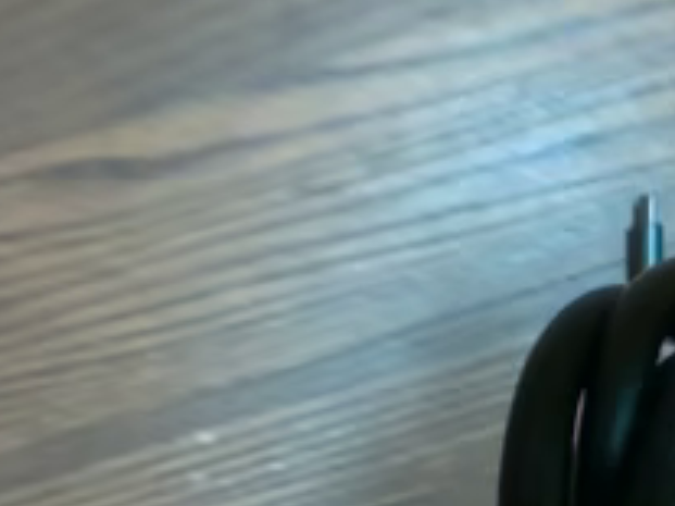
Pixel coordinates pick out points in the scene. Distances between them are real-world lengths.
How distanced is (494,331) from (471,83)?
0.066 m

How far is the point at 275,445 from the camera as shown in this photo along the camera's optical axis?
0.932ft

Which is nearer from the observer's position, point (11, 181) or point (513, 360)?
point (513, 360)

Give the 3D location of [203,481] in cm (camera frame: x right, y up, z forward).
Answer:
(-3.4, -6.0, 28.6)

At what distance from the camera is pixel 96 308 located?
293 millimetres

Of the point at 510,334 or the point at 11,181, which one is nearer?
the point at 510,334

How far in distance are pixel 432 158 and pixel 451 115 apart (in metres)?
0.012

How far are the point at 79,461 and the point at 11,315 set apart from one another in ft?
0.137

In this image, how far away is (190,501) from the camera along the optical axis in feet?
0.938

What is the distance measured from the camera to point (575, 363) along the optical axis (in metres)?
0.092

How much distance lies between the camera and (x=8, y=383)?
0.295 meters

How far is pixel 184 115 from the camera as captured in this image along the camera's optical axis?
0.965 ft

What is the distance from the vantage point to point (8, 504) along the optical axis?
0.292 meters

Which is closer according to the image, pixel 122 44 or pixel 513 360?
pixel 513 360

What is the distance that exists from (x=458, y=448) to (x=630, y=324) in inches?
7.61

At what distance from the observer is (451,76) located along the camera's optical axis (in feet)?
0.937

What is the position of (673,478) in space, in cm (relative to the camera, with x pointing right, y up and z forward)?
(2.8, -1.9, 8.5)

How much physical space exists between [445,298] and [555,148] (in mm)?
50

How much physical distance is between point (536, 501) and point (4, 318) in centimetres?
23.2

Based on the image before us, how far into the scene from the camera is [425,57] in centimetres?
28.7

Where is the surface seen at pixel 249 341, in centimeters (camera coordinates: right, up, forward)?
(-2.2, -2.3, 28.7)
